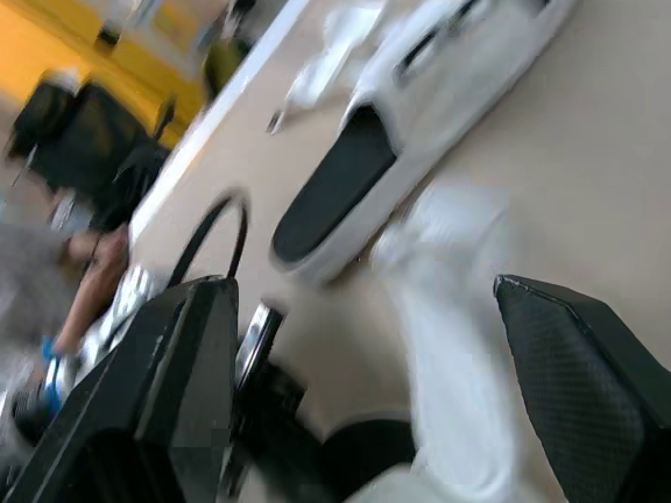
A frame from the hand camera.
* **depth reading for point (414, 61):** 9.6 inches
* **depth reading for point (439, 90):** 9.6 inches
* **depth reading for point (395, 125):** 9.8 inches
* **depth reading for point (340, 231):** 10.8 inches
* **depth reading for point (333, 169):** 12.1 inches
